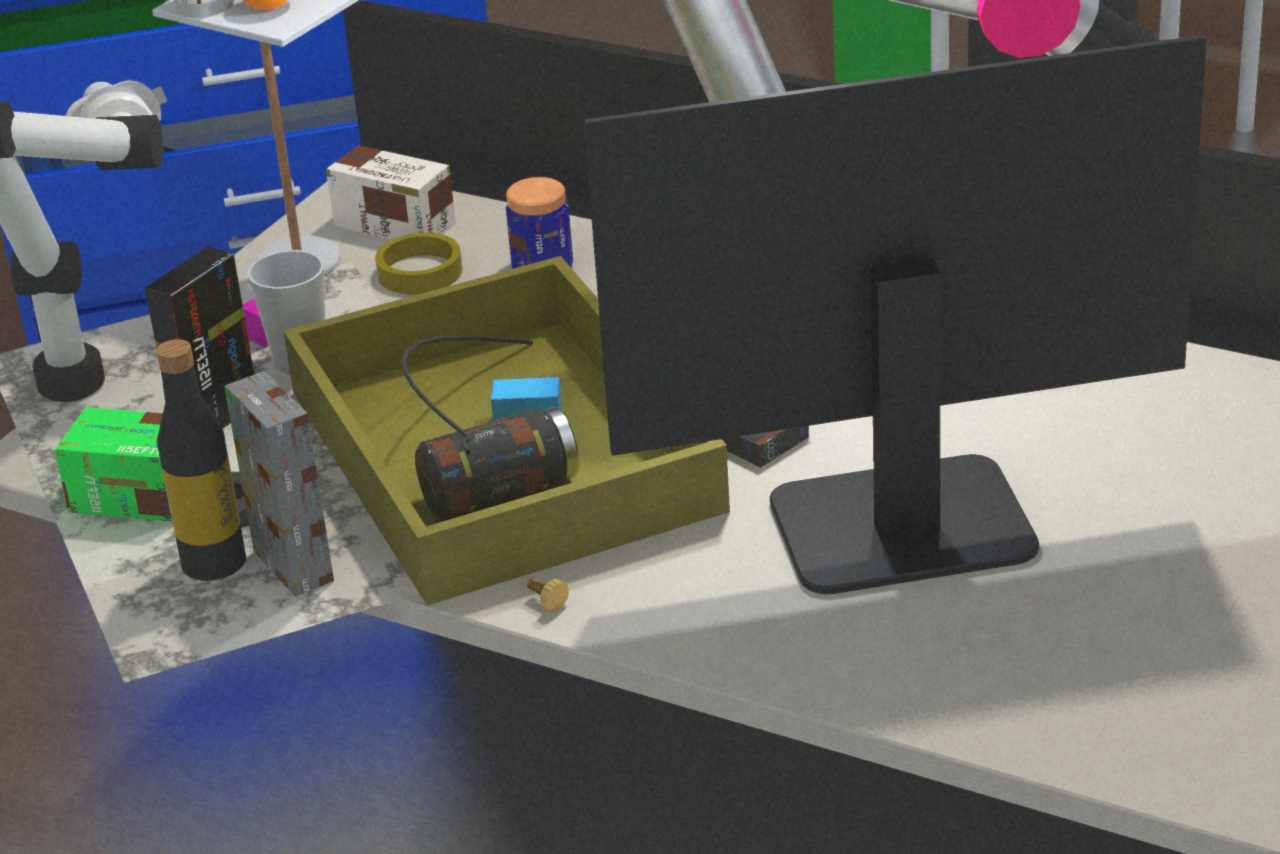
<question>How far is the box seen at <113, 465> from me, looking through this camera (meters)?</question>
<answer>2.41 m</answer>
<question>What's the depth of the bottle seen at <196, 472> in this frame (meters)?</question>
<answer>2.28 m</answer>
<question>Given the surface at <522, 280> and the surface at <288, 447>, return the one closer to the camera.</question>
<answer>The surface at <288, 447></answer>
<question>How far does the surface at <418, 163> lie from the point of view of this shot (meters)?</question>
<answer>2.85 m</answer>
<question>Can you tell if the surface at <552, 441> is more than 1 m away from the camera? True or false?</question>
<answer>True</answer>
